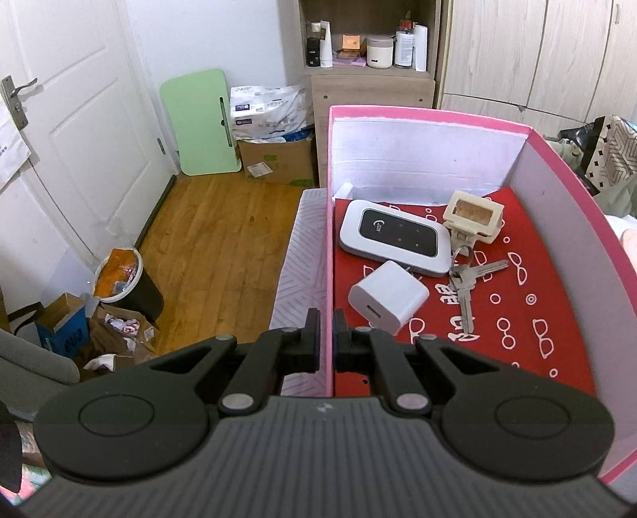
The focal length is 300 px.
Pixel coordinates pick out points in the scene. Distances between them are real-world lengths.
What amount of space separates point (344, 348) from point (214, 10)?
1456 millimetres

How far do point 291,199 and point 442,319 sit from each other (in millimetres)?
1229

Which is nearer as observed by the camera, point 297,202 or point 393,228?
point 393,228

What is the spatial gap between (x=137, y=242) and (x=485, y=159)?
1.416 metres

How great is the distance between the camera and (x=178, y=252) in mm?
1199

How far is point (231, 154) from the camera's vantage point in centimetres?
146.0

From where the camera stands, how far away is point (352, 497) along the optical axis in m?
0.034

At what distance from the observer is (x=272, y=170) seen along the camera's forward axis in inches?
54.55

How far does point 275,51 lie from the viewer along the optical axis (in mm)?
1124

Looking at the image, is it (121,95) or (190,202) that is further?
(190,202)

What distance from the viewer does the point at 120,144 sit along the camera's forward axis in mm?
1045

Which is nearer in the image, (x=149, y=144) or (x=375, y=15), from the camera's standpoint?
(x=375, y=15)

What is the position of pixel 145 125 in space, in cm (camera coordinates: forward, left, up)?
(122.6, 90.8, 61.4)

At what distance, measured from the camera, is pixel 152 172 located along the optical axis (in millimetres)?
1332

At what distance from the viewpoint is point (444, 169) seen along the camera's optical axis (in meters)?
0.270

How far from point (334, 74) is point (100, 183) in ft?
3.326

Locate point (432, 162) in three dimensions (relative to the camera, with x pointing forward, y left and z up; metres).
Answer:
(0.265, -0.105, 0.080)

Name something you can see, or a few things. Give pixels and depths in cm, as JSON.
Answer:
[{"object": "pink cardboard box", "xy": [430, 113], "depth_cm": 22.8}, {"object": "white pocket router", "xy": [394, 239], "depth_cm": 24.0}, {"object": "cream plastic clip", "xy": [474, 215], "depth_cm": 24.3}, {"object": "white cube charger", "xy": [388, 297], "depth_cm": 19.4}]
